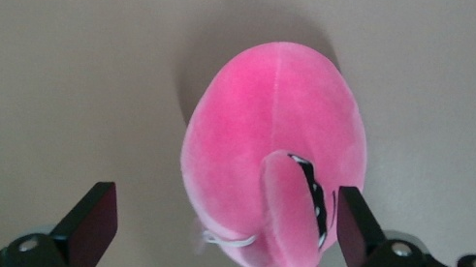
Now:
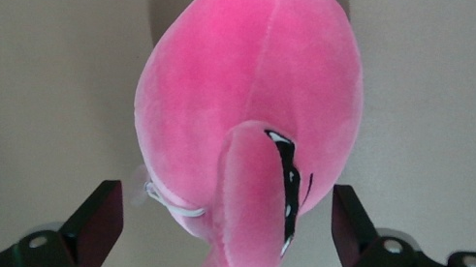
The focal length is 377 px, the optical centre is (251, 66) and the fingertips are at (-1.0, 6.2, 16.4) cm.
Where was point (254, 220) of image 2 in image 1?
[292, 213]
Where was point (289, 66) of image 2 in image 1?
[297, 110]
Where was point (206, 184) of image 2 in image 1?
[254, 213]
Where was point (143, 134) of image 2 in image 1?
[195, 188]
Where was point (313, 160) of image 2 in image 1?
[332, 179]
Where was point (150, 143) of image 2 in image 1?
[202, 193]
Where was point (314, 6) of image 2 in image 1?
[307, 63]
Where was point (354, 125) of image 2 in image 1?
[360, 148]
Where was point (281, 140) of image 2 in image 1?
[302, 161]
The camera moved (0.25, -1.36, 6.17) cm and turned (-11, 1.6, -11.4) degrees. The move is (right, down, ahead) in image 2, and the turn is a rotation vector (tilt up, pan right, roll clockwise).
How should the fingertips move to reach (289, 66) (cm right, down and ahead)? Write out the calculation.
Match in image 1: (297, 110)
Lens distortion: small
Without the rotation = (297, 110) rotated by (11, -1.6, 11.4) degrees = (284, 45)
Shift in y = 45 - 66 = -21 px
Pixels from centre = 45 - 66 = -21 px
Depth = (focal length * move down - pixels from centre * move ahead) / shift = (377 * (-1.36) - (-21) * 6.17) / (-21) = (-512.72 - (-129.57)) / (-21) = -383.15 / (-21) = 18.2 cm
Right of the camera = (x - centre x) * depth / focal length = (289 - 251) * 18.2 / 377 = 1.8 cm
Down from the camera = (y - centre y) * depth / focal length = (66 - 66) * 18.2 / 377 = 0.0 cm
From the fingertips = (right, down, depth) - fingertips = (1.8, 0.0, 18.2) - (-1.0, 6.2, 16.4) = (2.8, -6.2, 1.8) cm
Between the fingers? no
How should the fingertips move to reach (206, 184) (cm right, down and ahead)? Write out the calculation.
Match in image 1: (254, 213)
Lens distortion: small
Without the rotation = (254, 213) rotated by (11, -1.6, 11.4) degrees = (223, 132)
Shift in y = 132 - 184 = -52 px
Pixels from centre = 132 - 66 = 66 px
Depth = (focal length * move down - pixels from centre * move ahead) / shift = (377 * (-1.36) - 66 * 6.17) / (-52) = (-512.72 - 407.22) / (-52) = -919.94 / (-52) = 17.7 cm
Right of the camera = (x - centre x) * depth / focal length = (206 - 251) * 17.7 / 377 = -2.1 cm
Down from the camera = (y - centre y) * depth / focal length = (184 - 66) * 17.7 / 377 = 5.5 cm
From the fingertips = (right, down, depth) - fingertips = (-2.1, 5.5, 17.7) - (-1.0, 6.2, 16.4) = (-1.1, -0.7, 1.3) cm
Between the fingers? maybe
